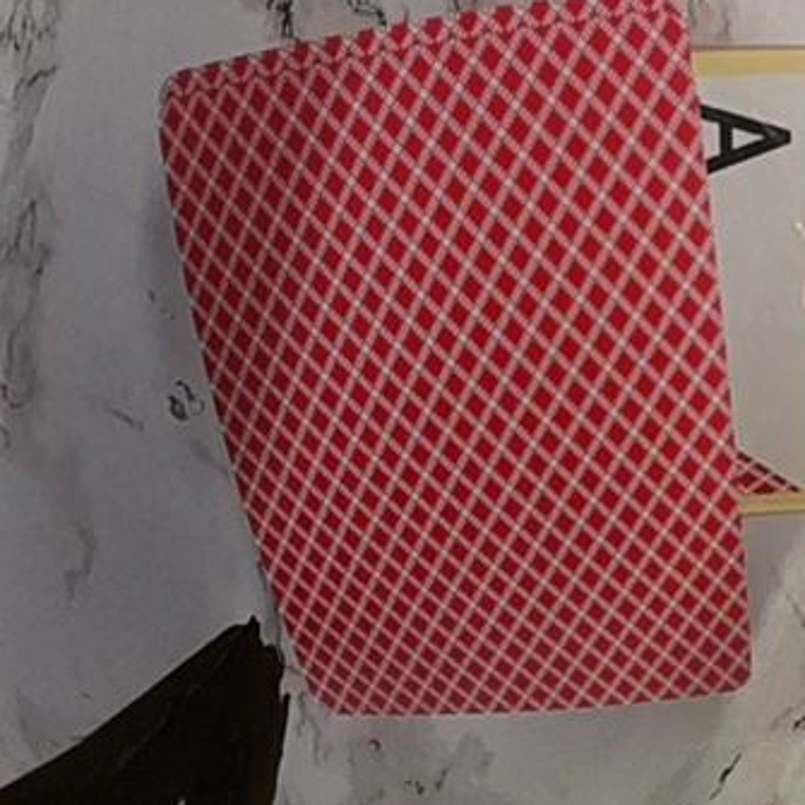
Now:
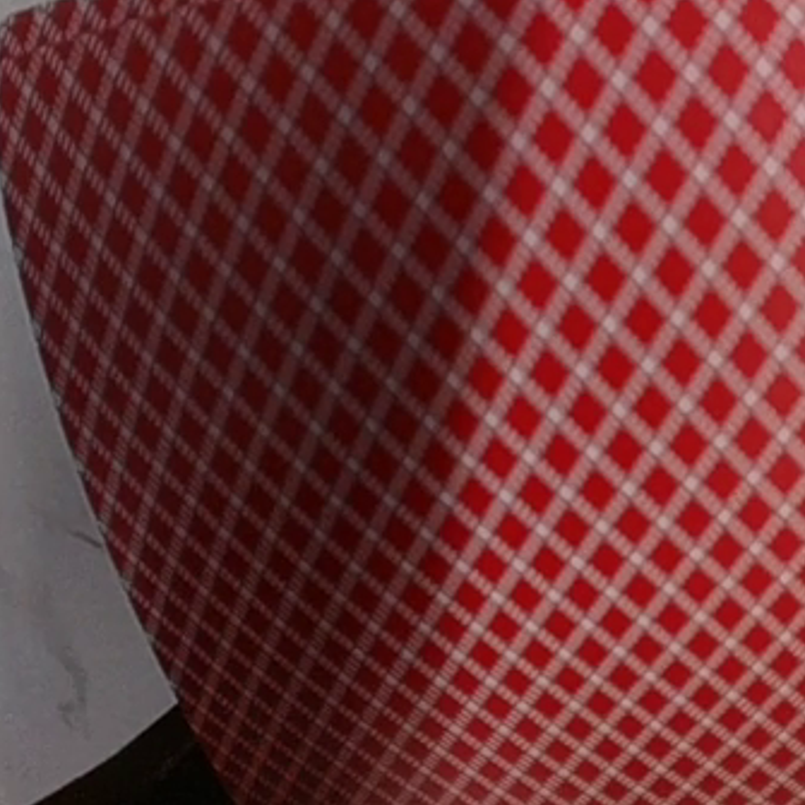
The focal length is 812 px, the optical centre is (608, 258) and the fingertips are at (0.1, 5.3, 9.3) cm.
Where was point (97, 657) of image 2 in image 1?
[110, 525]
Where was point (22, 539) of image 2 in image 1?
[65, 419]
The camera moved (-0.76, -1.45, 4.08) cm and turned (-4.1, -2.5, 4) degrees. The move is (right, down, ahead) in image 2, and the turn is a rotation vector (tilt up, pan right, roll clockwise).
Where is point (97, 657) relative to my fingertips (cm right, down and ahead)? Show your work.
Same point in image 1: (110, 525)
Lens distortion: too large to triangulate
Depth ≈ 10.2 cm
Right of the camera ≈ -8.2 cm
Down from the camera ≈ 6.4 cm
From the fingertips = (right, down, depth) − fingertips = (-8.2, 6.4, 10.2) − (0.1, 5.3, 9.3) = (-8.3, 1.1, 0.9) cm
Between the fingers? no
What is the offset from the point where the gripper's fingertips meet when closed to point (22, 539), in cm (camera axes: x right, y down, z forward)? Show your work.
Same point in image 1: (65, 419)
Lens distortion: too large to triangulate
Depth ≈ 9.7 cm
Right of the camera ≈ -9.0 cm
Down from the camera ≈ 4.3 cm
From the fingertips = (right, down, depth) − fingertips = (-9.0, 4.3, 9.7) − (0.1, 5.3, 9.3) = (-9.1, -1.0, 0.4) cm
Between the fingers? no
